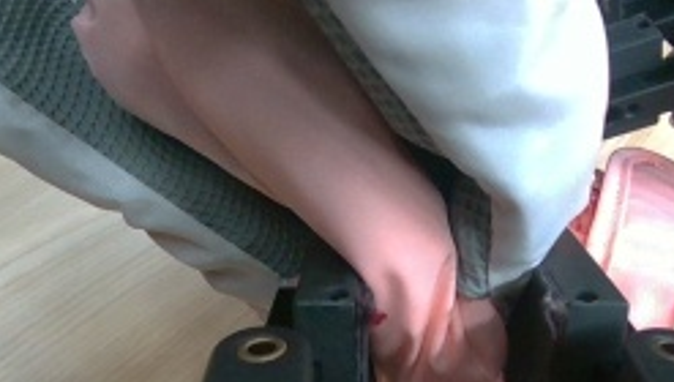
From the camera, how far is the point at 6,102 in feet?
0.30

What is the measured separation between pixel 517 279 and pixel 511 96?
3.1cm

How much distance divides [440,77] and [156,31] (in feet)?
0.14

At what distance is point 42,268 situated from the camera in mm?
225

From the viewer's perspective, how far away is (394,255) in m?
0.08

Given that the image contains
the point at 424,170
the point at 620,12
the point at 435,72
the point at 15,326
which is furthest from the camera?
the point at 15,326

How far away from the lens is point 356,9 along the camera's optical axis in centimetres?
6.0

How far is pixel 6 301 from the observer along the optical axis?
8.49 inches

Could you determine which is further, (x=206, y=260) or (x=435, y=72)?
(x=206, y=260)

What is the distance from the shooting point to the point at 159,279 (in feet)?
0.78

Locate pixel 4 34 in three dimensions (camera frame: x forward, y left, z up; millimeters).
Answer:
(89, 47, 22)

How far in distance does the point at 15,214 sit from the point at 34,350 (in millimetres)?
54

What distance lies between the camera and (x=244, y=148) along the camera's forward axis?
0.08 metres

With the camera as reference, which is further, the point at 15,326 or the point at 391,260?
the point at 15,326

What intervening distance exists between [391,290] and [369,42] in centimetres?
3.7

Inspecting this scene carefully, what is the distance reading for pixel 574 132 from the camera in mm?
71

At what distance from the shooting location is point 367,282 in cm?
8.5

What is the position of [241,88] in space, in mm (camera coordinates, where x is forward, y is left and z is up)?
(81, 12, 13)

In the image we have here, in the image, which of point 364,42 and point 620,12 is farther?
point 620,12

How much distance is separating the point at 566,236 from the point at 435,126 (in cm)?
3.7

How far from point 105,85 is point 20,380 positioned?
159 millimetres

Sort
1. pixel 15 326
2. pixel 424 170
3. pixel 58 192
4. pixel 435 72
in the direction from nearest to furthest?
pixel 435 72 → pixel 424 170 → pixel 15 326 → pixel 58 192

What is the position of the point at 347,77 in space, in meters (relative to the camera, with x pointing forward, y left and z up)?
(0.081, -0.002, 0.015)
